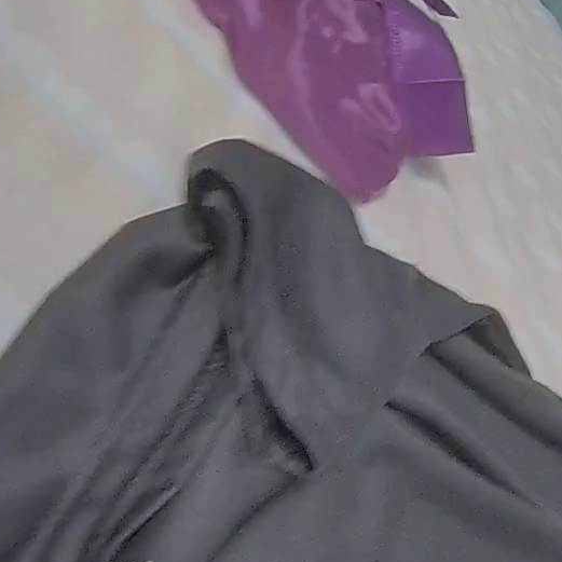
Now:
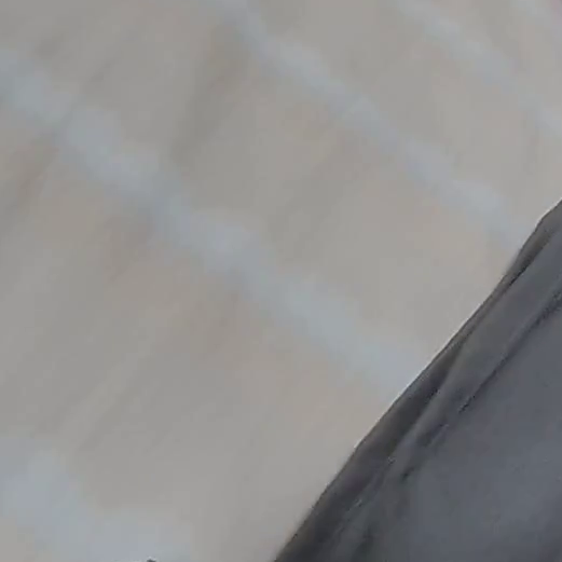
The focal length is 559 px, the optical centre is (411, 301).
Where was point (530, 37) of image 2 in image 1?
out of view
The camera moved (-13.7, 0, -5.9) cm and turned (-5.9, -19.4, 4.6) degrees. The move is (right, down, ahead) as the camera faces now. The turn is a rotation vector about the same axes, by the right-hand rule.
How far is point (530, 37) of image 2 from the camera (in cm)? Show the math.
In image 1: out of view, so can't triangulate
Depth ≈ 27.3 cm
